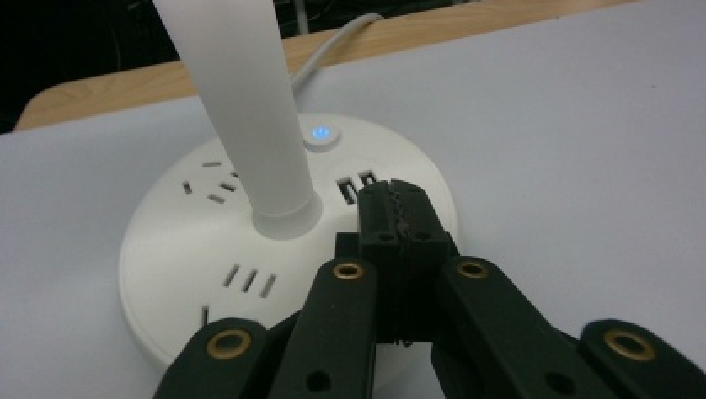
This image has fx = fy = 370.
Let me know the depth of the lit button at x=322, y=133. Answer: Around 0.15 m.
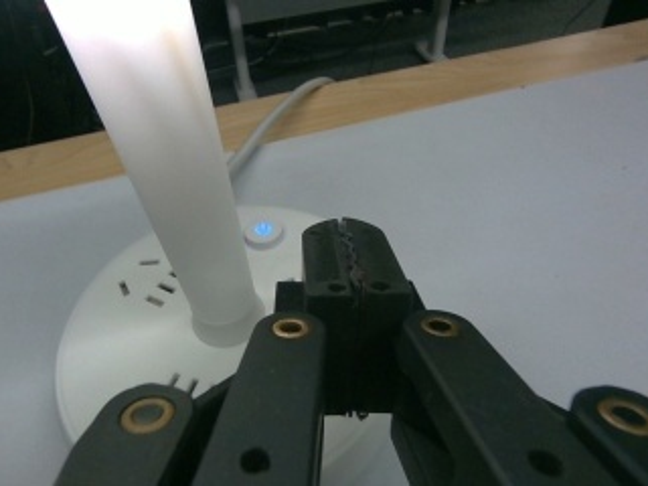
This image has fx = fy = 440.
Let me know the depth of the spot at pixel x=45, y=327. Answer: Around 0.18 m.
